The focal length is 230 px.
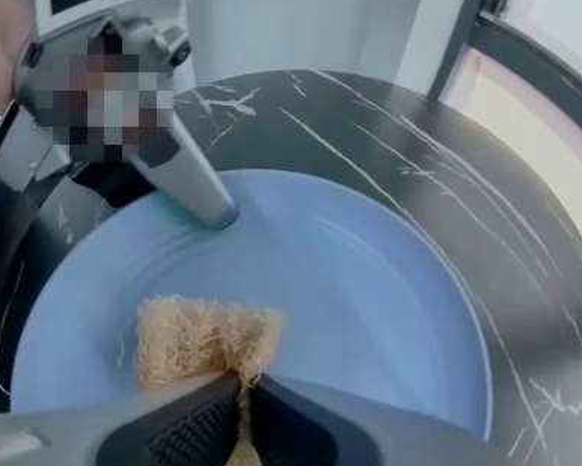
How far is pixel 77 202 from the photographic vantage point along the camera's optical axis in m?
0.156

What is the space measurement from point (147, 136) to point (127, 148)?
1.0cm

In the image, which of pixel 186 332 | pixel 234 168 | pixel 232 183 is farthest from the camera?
pixel 234 168

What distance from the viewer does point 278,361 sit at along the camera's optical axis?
110mm

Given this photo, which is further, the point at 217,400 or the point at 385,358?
the point at 385,358

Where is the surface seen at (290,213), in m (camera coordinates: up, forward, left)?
(0.013, 0.152, 0.000)

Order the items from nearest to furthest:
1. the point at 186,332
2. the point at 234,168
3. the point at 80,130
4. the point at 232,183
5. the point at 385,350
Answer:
the point at 80,130 < the point at 186,332 < the point at 385,350 < the point at 232,183 < the point at 234,168

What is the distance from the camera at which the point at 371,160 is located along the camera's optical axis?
0.776 feet

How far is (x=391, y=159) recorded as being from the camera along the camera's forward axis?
244 mm

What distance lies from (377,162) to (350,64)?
398 millimetres

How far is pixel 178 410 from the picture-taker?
0.183 ft

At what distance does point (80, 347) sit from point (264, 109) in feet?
1.016

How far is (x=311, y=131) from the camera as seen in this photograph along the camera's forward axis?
10.02 inches

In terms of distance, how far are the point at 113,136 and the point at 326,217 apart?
0.415 ft

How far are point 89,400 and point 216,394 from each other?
0.080 meters

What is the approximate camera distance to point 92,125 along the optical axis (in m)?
0.066

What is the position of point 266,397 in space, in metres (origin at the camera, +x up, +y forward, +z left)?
(-0.069, 0.081, 0.008)

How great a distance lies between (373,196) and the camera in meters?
0.203

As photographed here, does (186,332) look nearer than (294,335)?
Yes

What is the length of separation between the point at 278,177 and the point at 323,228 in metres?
0.045

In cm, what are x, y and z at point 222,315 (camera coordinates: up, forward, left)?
(-4.2, 10.7, 3.4)

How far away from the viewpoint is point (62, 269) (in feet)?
0.284

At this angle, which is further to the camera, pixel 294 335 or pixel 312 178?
pixel 312 178
